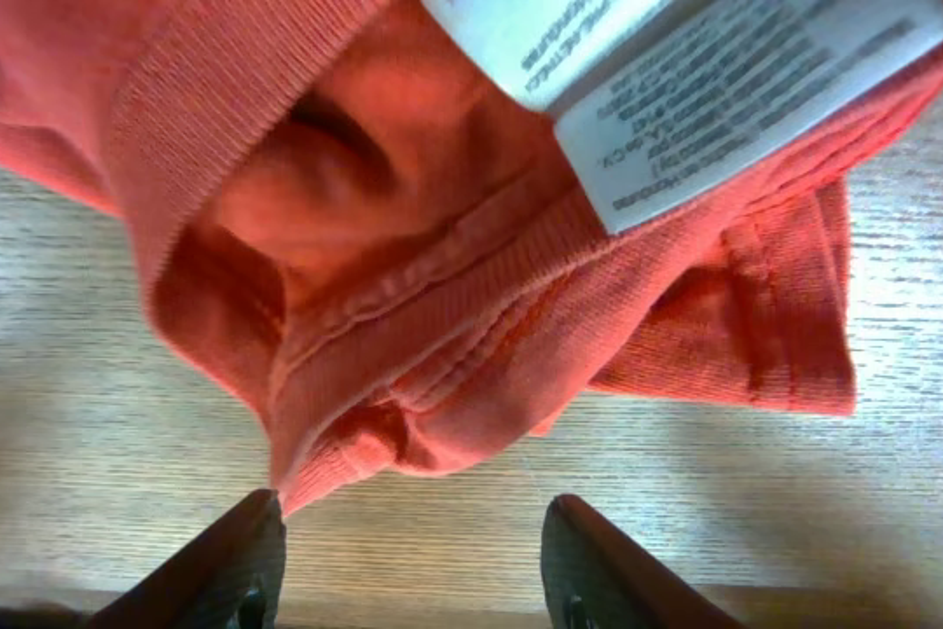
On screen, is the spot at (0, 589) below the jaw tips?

Yes

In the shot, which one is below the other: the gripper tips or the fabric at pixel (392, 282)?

The gripper tips

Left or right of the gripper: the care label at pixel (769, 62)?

Right

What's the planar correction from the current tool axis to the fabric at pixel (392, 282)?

Left 0.3 centimetres, up 3.5 centimetres

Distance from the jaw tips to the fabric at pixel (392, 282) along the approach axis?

Around 1.9 centimetres

